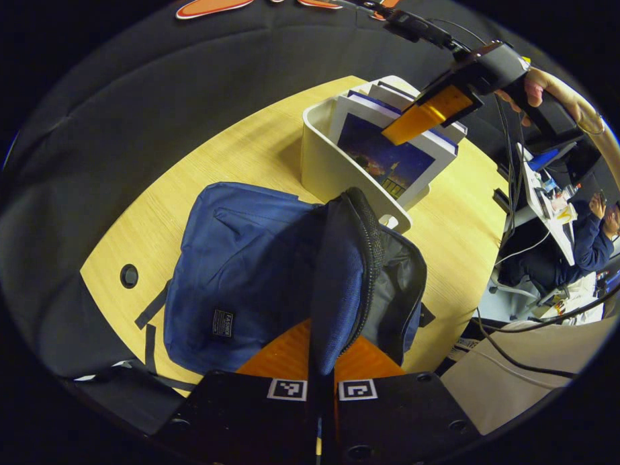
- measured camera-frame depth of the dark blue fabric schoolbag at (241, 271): 26.5 centimeters.
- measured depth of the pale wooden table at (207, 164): 41.7 centimeters.
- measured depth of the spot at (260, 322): 24.1 centimeters.
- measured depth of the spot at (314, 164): 33.5 centimeters.
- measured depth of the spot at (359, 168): 27.0 centimeters.
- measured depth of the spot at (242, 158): 43.0 centimeters.
